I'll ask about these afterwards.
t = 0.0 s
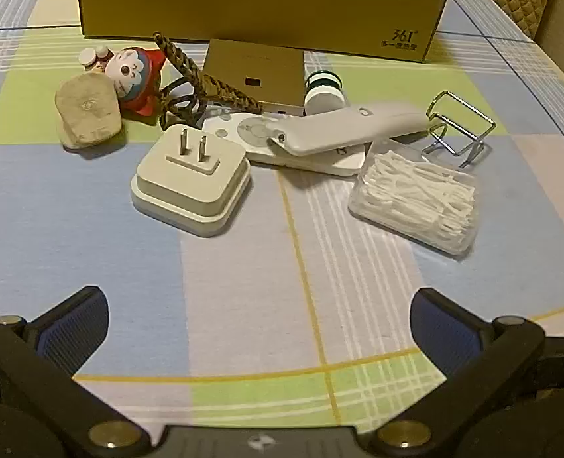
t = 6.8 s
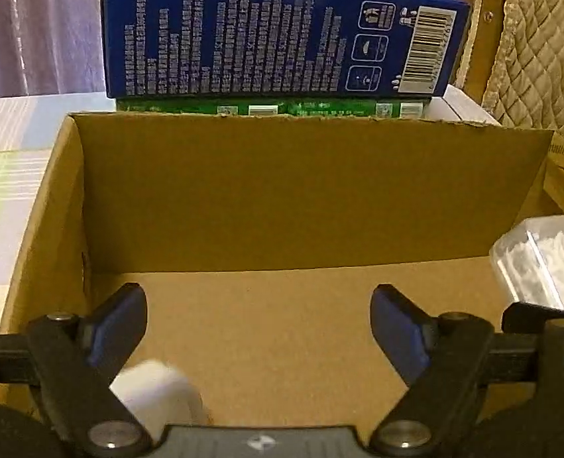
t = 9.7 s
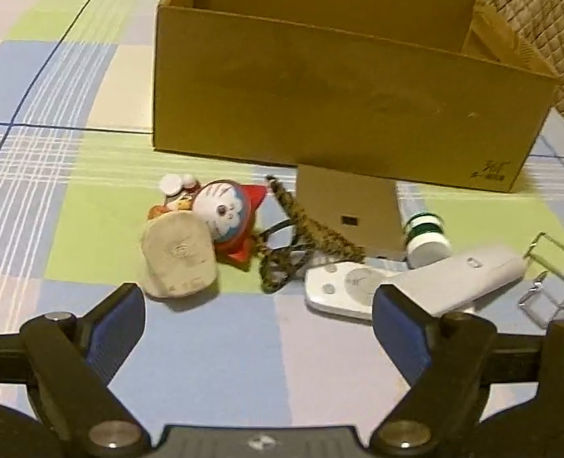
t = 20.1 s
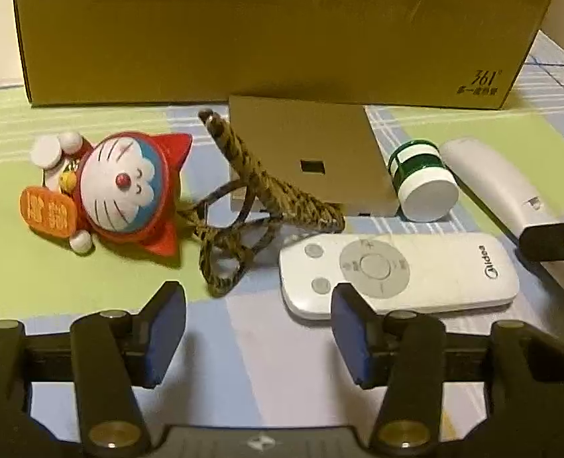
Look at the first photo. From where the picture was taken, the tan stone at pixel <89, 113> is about 31 centimetres away.
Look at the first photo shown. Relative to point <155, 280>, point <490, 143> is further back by 13 centimetres.
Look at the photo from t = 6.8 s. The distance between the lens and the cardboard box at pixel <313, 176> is 31 centimetres.
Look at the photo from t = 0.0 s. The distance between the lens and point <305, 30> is 43 centimetres.
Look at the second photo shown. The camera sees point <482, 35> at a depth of 60 centimetres.
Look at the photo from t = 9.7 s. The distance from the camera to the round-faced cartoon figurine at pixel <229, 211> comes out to 31 centimetres.
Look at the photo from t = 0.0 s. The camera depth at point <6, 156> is 31 centimetres.
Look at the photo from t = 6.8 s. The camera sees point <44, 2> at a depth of 111 centimetres.
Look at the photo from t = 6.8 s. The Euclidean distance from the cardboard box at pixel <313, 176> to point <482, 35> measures 45 centimetres.
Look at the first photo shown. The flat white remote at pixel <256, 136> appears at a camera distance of 34 centimetres.
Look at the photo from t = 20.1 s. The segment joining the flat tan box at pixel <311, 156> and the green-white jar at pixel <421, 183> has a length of 6 centimetres.
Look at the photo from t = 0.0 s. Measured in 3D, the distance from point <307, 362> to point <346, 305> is 4 centimetres.
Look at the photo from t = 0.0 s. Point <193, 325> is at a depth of 26 centimetres.
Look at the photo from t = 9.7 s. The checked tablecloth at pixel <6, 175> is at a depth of 35 centimetres.
